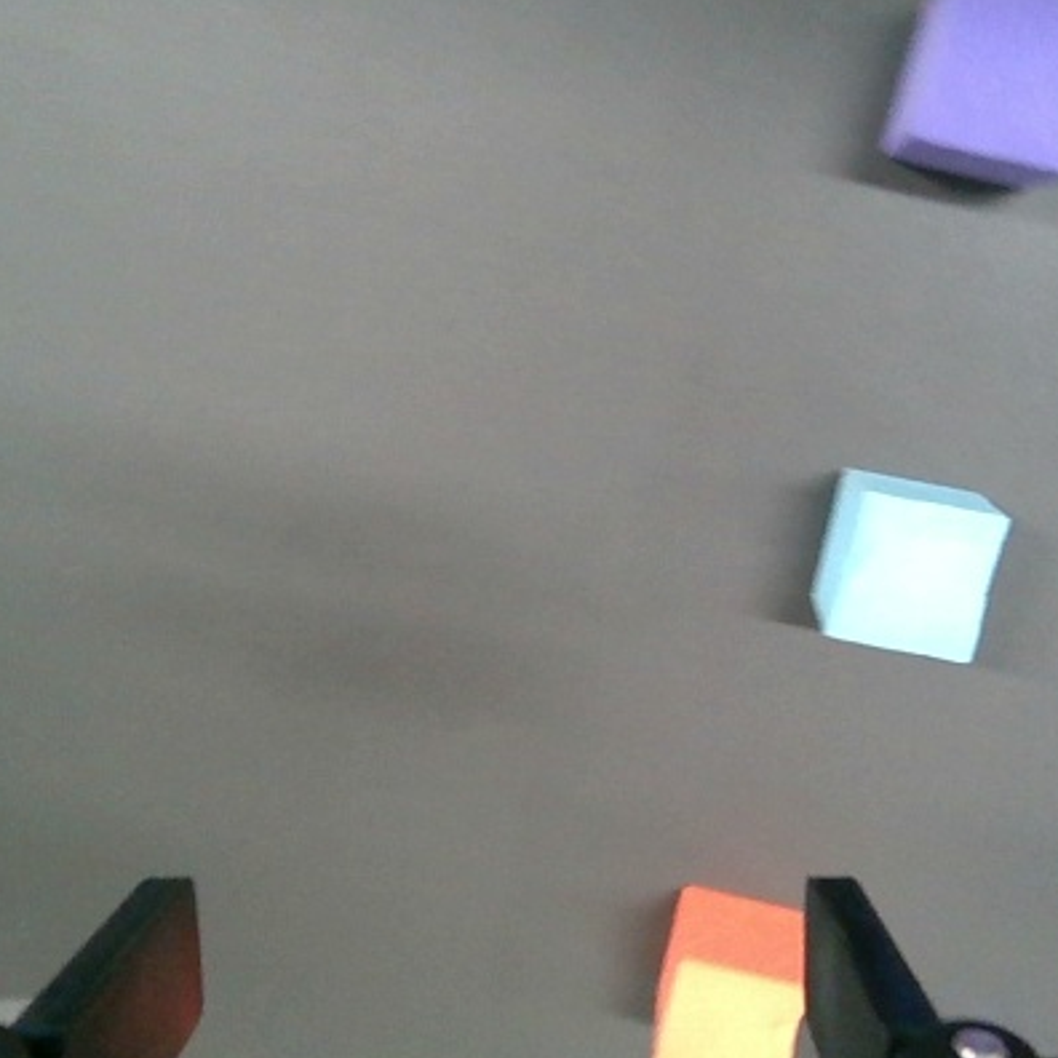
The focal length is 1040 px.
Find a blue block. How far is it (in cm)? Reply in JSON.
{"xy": [912, 546], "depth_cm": 40.1}
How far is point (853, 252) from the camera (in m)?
0.44
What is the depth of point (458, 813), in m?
0.53
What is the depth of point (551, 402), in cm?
47.2
